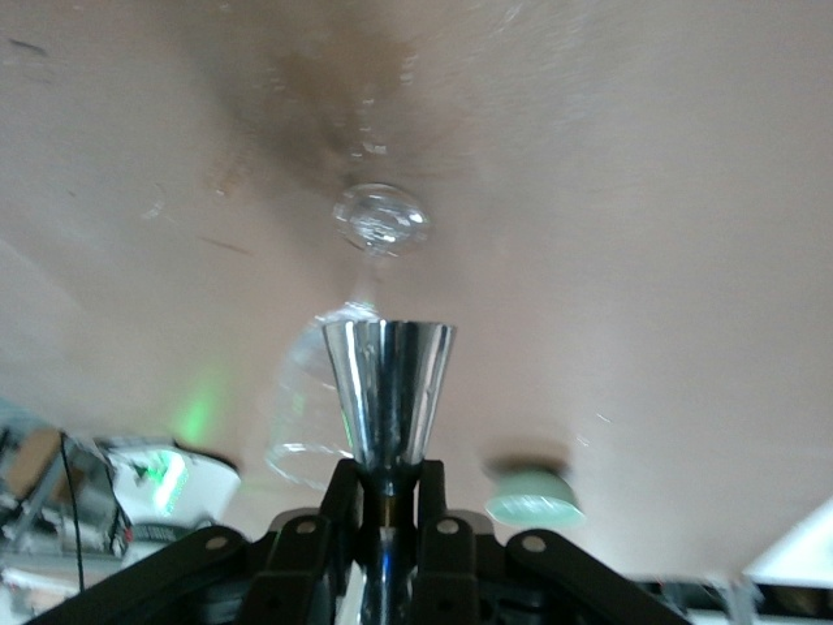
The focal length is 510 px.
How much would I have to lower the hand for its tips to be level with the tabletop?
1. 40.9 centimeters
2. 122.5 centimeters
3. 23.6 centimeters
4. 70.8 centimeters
3.
